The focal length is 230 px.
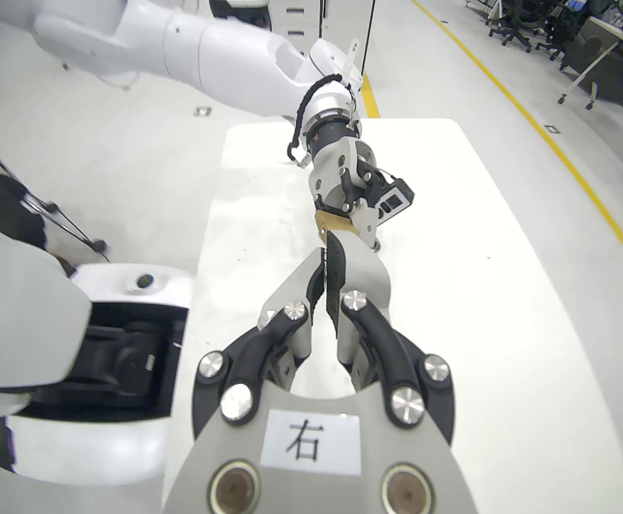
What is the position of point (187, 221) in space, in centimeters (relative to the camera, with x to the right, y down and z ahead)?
(-71.2, -15.5, 133.6)

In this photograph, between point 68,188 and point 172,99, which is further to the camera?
point 172,99

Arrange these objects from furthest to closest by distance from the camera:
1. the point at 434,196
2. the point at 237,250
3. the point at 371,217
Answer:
the point at 434,196 → the point at 237,250 → the point at 371,217

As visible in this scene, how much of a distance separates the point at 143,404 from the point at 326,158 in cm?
77.9

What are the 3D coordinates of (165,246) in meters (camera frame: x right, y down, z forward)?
(-0.793, -0.013, 1.254)

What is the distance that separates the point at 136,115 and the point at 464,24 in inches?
188.88

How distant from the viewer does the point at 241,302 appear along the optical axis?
361 millimetres

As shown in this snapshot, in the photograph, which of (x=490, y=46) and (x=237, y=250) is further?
(x=490, y=46)

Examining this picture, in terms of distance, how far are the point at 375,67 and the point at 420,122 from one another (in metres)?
2.539

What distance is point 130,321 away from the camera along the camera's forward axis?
70.7 centimetres

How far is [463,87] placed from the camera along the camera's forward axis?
2.269 metres

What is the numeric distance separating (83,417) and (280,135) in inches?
33.65

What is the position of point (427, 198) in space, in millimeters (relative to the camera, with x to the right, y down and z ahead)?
(231, -97, 452)

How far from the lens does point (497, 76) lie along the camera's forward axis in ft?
8.023

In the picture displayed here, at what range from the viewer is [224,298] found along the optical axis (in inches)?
14.33

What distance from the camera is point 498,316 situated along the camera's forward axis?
13.27 inches

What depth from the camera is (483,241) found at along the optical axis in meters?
0.403

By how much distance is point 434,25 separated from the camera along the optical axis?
320.6 cm

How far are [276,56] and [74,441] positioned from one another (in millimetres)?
893

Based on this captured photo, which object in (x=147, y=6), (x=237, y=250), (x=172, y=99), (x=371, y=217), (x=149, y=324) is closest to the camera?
(x=371, y=217)

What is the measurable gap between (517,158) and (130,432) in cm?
265.0

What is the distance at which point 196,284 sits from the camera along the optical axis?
0.377 metres

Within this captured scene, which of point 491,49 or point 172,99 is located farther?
point 491,49
